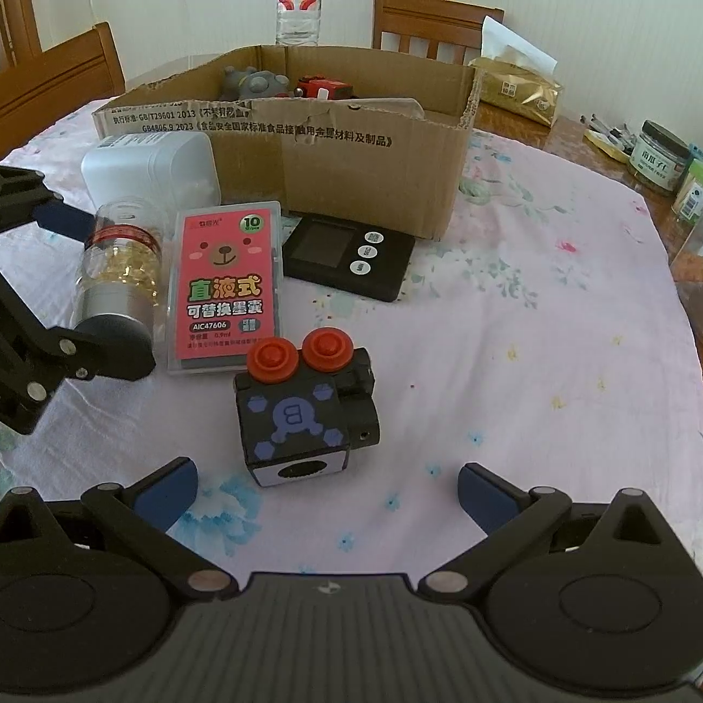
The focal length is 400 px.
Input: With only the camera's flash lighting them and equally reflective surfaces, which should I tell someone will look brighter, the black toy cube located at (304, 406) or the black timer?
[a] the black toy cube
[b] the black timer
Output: [a] the black toy cube
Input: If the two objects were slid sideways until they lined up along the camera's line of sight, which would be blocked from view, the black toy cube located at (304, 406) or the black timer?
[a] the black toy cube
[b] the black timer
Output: [b] the black timer
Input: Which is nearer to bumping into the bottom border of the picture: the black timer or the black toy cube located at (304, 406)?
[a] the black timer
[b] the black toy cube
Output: [b] the black toy cube
